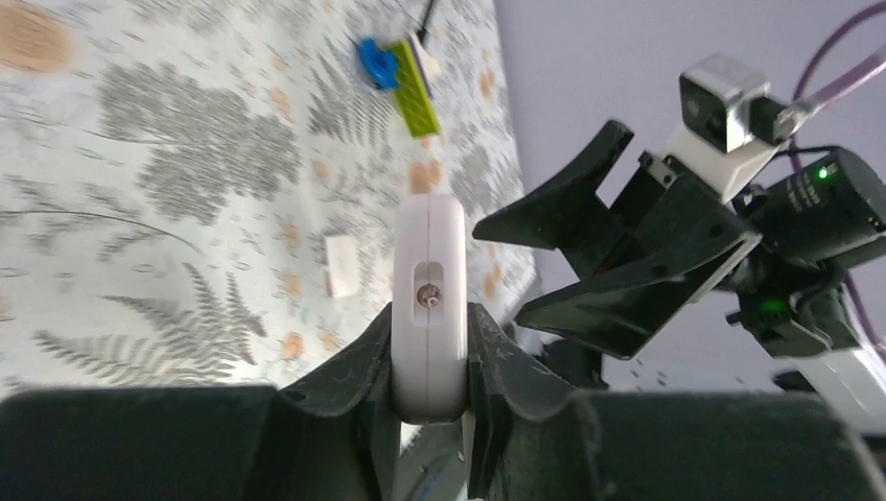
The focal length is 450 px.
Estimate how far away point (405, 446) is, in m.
0.428
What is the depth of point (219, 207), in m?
0.269
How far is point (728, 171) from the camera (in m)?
0.252
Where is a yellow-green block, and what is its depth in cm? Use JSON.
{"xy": [411, 96], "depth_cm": 44.8}
